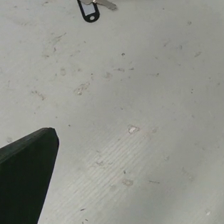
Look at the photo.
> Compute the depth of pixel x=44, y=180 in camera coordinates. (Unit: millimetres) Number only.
142
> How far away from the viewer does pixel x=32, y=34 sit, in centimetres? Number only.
40.7
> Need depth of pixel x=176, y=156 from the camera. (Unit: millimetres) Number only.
344
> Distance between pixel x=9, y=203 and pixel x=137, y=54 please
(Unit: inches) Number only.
11.7
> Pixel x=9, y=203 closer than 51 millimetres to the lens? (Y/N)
N
